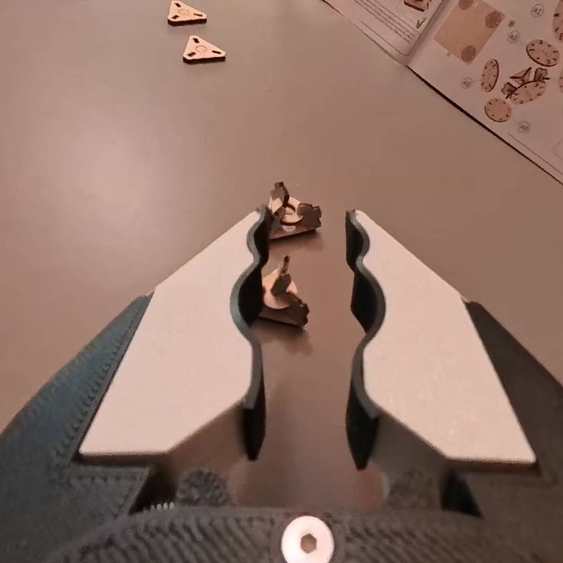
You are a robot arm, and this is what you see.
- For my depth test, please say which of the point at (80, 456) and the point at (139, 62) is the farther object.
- The point at (139, 62)
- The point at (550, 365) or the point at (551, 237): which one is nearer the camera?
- The point at (550, 365)
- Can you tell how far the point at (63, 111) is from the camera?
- About 235 mm
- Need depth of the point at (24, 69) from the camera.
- About 247 mm
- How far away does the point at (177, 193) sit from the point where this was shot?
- About 220 mm
